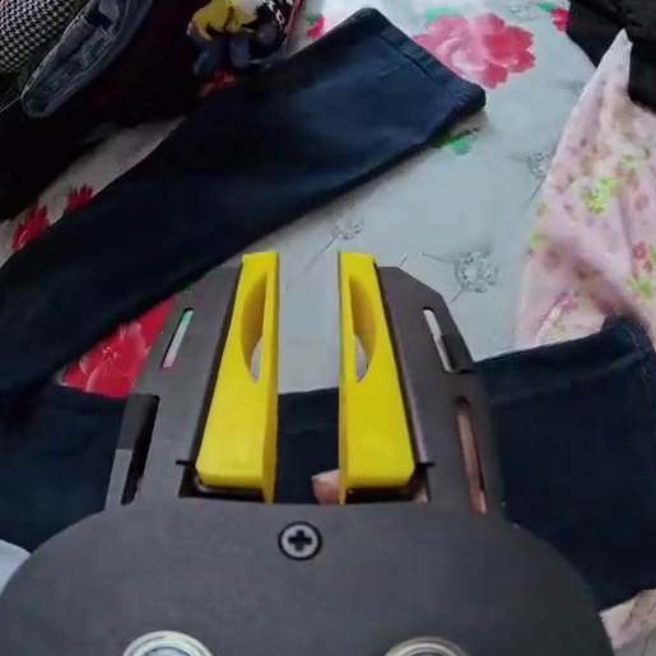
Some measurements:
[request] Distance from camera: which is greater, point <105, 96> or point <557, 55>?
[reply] Point <105, 96>.
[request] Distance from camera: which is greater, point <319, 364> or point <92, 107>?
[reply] Point <92, 107>.
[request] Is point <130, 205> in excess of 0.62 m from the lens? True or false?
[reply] False.
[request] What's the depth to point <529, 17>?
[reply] 0.284 m.
